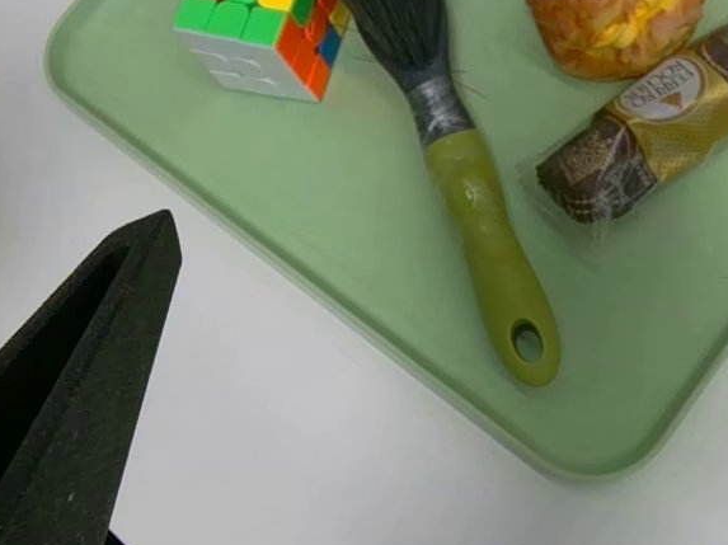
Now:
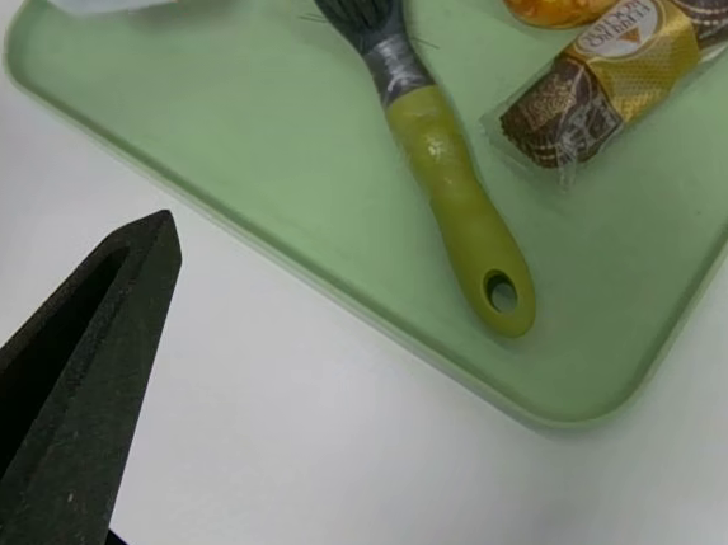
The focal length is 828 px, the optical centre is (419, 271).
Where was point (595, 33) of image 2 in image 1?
[637, 93]
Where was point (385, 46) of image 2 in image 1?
[429, 86]
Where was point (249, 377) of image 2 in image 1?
[269, 402]
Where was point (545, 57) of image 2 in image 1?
[585, 111]
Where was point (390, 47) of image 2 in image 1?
[434, 88]
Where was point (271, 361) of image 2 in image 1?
[292, 387]
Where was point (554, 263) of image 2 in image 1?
[579, 314]
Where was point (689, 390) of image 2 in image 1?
[704, 452]
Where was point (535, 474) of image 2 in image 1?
[546, 522]
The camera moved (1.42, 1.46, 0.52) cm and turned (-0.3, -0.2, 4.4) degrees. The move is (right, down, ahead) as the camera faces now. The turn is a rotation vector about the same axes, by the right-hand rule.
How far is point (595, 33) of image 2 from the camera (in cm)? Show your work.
Match in image 1: (637, 93)
Lens distortion: small
Without the rotation = (637, 93) rotated by (0.3, 0.2, -4.4) degrees = (626, 72)
Shift in y = 72 − 33 = 39 px
Pixels from centre = 72 − 271 = -199 px
Depth = (focal length × move down − pixels from centre × move ahead) ÷ shift = (828 × 1.46 − (-199) × 0.52) ÷ 39 = (1208.88 − (-103.48)) ÷ 39 = 1312.36 ÷ 39 = 33.7 cm
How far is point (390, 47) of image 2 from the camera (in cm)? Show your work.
Match in image 1: (434, 88)
Lens distortion: small
Without the rotation = (434, 88) rotated by (0.3, 0.2, -4.4) degrees = (423, 83)
Shift in y = 83 − 47 = 36 px
Pixels from centre = 83 − 271 = -188 px
Depth = (focal length × move down − pixels from centre × move ahead) ÷ shift = (828 × 1.46 − (-188) × 0.52) ÷ 36 = (1208.88 − (-97.76)) ÷ 36 = 1306.64 ÷ 36 = 36.3 cm
